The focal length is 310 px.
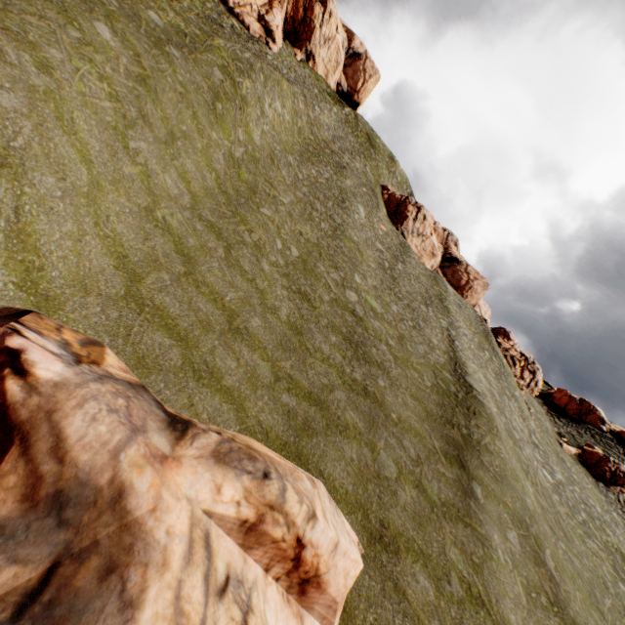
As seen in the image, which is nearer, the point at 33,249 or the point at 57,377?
the point at 57,377

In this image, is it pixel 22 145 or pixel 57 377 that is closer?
pixel 57 377

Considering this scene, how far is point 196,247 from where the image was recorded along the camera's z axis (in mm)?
15000

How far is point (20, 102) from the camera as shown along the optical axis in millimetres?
9211

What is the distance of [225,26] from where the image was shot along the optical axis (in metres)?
43.2

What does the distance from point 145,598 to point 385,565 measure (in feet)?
29.9

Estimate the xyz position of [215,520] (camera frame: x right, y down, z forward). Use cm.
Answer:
(-209, 448, 671)

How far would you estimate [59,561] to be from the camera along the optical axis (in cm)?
448

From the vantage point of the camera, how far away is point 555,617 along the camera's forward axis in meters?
14.5

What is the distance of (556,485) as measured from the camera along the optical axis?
28.4 metres

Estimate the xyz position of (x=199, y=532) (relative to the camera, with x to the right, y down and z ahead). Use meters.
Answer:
(-2.20, 4.29, 6.09)

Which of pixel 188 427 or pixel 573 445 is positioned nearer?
pixel 188 427

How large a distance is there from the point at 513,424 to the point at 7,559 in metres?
35.0

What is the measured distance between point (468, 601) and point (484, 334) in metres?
36.9

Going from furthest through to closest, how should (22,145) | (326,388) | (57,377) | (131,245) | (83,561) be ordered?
(326,388) > (131,245) > (22,145) > (57,377) > (83,561)

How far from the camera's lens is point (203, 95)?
20812 millimetres

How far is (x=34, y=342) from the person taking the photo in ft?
17.9

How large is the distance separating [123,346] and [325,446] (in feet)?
27.7

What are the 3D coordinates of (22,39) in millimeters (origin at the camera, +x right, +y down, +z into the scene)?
(-9671, -9117, 10438)

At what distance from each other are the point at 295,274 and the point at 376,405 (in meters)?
9.71

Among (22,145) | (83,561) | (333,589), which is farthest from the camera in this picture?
(22,145)

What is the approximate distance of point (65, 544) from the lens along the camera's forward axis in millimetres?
4582

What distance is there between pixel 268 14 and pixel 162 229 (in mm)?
56167
